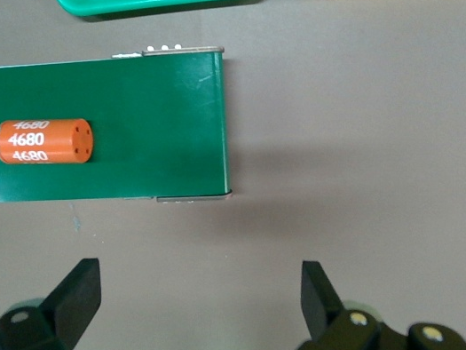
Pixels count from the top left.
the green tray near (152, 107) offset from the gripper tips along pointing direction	20.3 cm
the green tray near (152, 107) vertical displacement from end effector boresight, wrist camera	7.6 cm up
